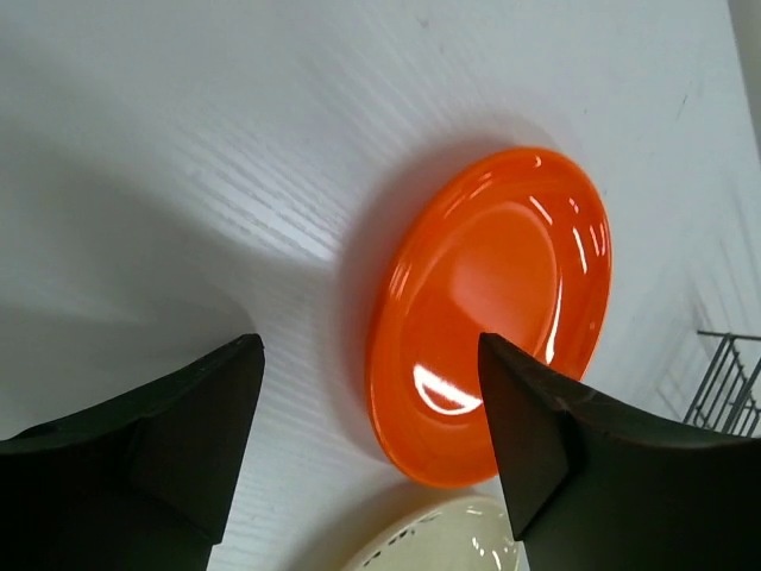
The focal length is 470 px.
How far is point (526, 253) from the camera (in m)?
0.209
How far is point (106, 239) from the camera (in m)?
0.118
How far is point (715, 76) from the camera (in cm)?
28.3
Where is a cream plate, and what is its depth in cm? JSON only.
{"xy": [464, 534], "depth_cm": 24.2}
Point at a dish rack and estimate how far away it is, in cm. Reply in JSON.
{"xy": [725, 405], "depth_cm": 46.7}
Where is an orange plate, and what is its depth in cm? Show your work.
Position in the image: (505, 255)
Edges: (408, 475), (566, 159)
Size in pixels = sqrt((566 - 408)^2 + (475 - 159)^2) = 353 px
Physical size ≈ 14.6 cm
Depth = focal length * physical size / size in pixels = 470 * 14.6 / 353 = 19.4 cm
